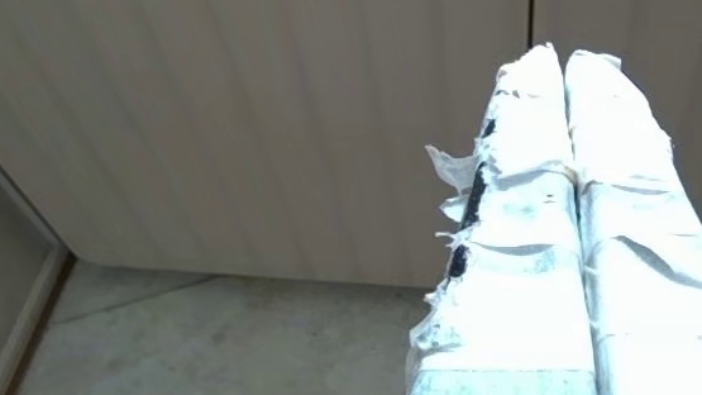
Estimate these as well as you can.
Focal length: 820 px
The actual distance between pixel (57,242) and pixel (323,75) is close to 17.4 inches.
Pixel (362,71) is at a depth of 21.0 inches.
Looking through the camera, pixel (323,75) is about 21.5 inches away.
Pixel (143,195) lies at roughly 28.4 inches from the camera.
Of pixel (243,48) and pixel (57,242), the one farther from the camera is pixel (57,242).
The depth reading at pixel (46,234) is 33.8 inches.
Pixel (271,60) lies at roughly 21.2 inches from the camera.
